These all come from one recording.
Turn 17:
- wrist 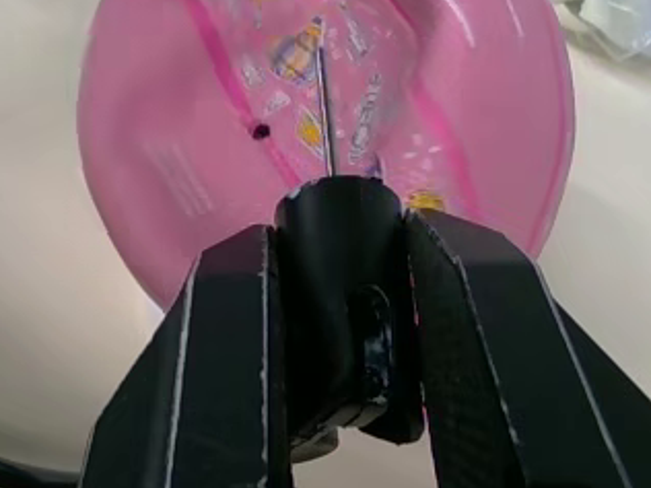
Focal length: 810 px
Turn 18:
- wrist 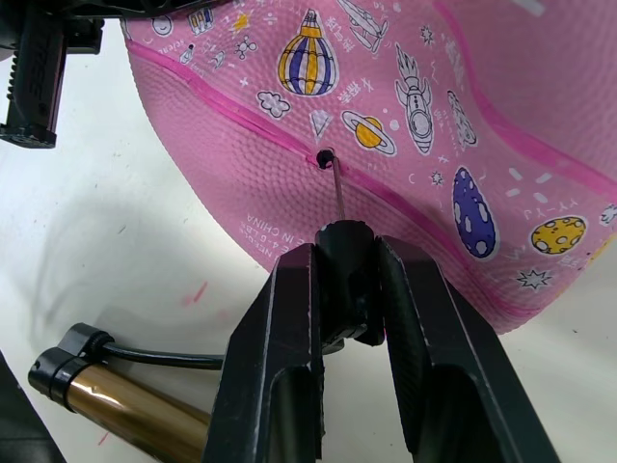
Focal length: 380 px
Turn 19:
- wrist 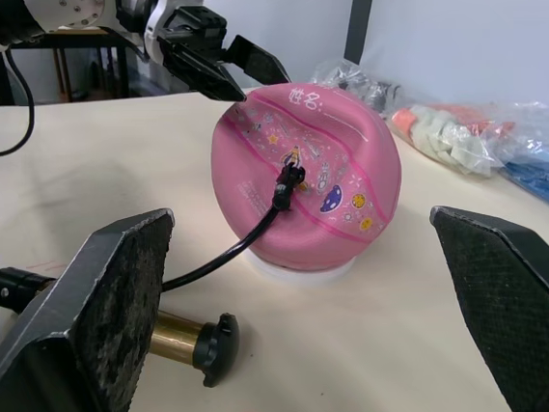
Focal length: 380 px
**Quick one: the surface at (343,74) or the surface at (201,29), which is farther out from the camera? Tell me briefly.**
My answer is the surface at (343,74).

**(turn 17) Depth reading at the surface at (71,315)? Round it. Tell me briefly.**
It's roughly 11 inches from the lens.

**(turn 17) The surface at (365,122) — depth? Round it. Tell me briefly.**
9 inches, roughly.

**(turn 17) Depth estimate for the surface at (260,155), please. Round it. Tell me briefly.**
Depth: 9 inches.

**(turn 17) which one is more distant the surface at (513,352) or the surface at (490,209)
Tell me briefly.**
The surface at (490,209) is further.

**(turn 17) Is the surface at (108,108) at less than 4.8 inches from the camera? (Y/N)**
N.

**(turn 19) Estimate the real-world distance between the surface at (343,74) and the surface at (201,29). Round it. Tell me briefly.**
Looks like 20 inches.

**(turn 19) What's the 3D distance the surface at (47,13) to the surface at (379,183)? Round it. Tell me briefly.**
I get 12 inches.

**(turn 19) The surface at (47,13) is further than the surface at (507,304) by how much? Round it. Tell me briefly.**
Estimated 9 inches.

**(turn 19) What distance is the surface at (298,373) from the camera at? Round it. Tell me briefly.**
Somewhere near 10 inches.

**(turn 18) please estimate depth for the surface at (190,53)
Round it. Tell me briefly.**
Maybe 5 inches.

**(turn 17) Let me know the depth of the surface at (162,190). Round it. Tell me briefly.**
Somewhere near 9 inches.

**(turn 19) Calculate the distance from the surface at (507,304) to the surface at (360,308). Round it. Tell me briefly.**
That's roughly 10 inches.

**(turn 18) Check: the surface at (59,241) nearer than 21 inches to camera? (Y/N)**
Y.

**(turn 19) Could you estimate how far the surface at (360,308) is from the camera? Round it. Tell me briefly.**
It's about 12 inches away.

